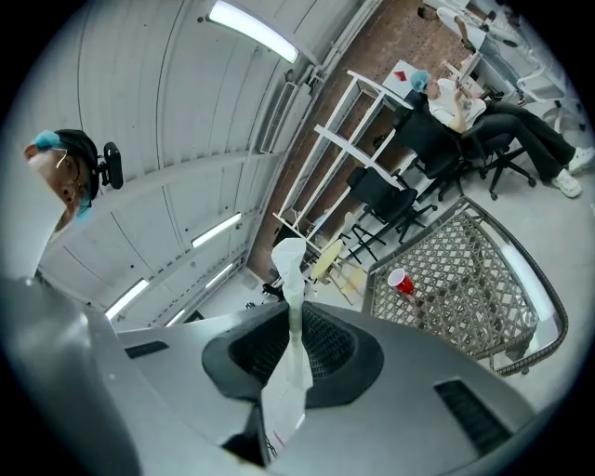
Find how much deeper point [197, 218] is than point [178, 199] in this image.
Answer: approximately 0.65 m
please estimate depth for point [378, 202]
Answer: approximately 1.79 m
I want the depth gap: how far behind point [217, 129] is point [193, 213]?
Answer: approximately 0.71 m
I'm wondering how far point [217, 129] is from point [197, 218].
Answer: approximately 1.64 m
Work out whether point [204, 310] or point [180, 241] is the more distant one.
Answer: point [204, 310]
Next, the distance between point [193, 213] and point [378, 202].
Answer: approximately 3.06 m
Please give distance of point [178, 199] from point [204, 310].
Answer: approximately 5.21 m
